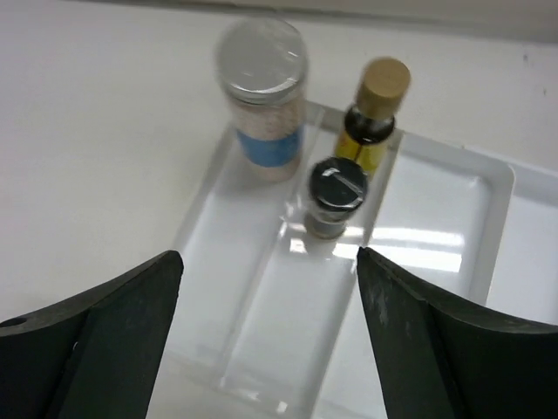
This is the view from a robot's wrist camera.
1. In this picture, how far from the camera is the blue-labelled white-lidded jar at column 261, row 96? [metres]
About 0.208 m from the camera.
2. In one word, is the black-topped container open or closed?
Closed
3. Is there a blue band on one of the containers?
Yes, the largest container has a blue band near its bottom.
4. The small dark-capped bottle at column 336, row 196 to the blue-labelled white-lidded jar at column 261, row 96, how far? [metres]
They're about 0.080 m apart.
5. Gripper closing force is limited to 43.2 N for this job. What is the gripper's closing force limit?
43.2 N
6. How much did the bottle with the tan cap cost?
The photo can't show what that bottle cost.
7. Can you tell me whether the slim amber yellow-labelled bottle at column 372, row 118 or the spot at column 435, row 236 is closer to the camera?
Should be the slim amber yellow-labelled bottle.
